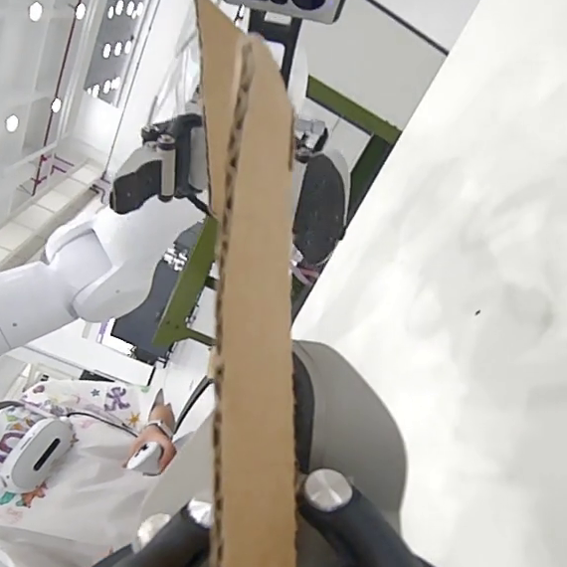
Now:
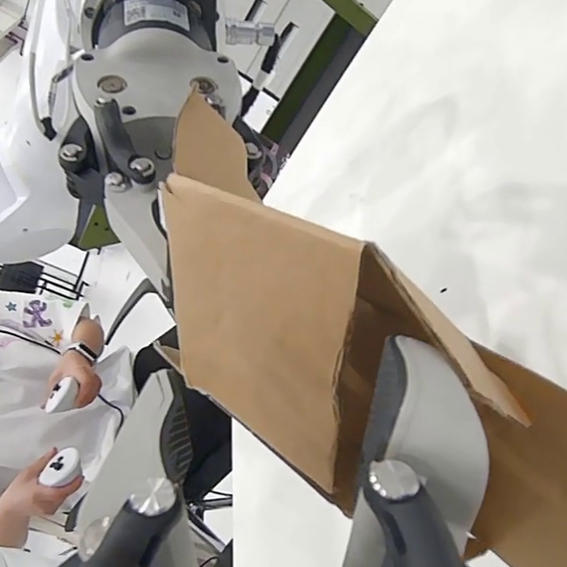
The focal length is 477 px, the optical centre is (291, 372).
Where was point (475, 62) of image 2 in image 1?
[484, 125]
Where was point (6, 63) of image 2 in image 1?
[89, 209]
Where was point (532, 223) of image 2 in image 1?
[543, 224]
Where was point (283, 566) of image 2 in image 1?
out of view
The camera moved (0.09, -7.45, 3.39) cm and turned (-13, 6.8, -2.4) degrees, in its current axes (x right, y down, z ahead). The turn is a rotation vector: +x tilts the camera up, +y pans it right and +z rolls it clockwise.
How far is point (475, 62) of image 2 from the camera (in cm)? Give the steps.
Same point in image 1: (484, 125)
Lens distortion: too large to triangulate
Depth ~ 33.4 cm
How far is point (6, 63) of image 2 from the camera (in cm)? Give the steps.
Same point in image 1: (89, 209)
Lens distortion: too large to triangulate
Depth ~ 537.6 cm
